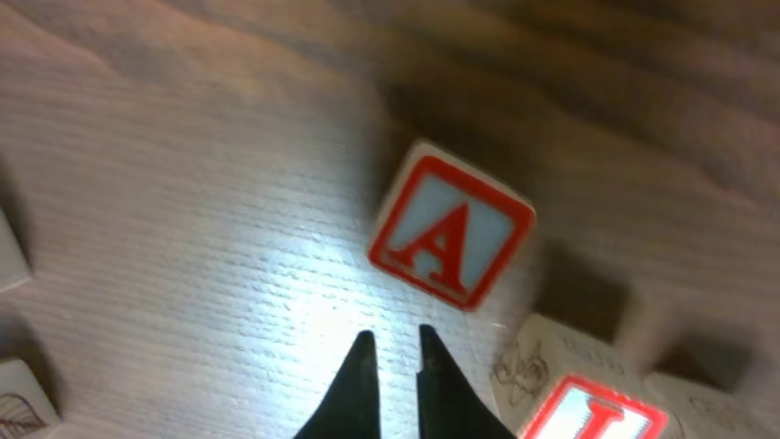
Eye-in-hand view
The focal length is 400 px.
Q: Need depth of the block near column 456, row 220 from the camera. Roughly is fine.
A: About 9 cm.
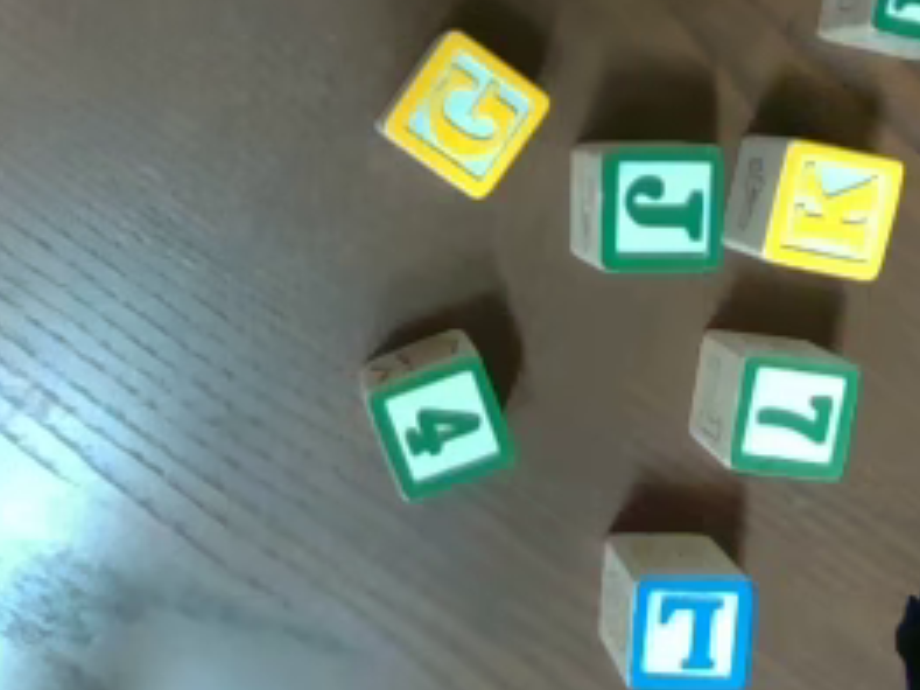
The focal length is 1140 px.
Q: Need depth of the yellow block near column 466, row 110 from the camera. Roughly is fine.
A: About 27 cm.
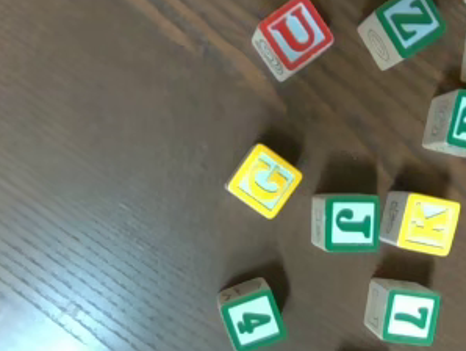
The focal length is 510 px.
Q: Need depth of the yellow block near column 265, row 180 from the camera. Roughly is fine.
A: About 27 cm.
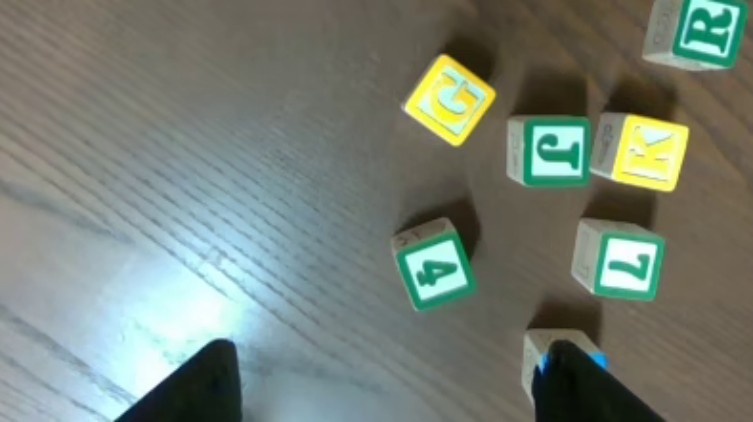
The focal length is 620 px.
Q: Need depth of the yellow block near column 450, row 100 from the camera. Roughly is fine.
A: About 27 cm.
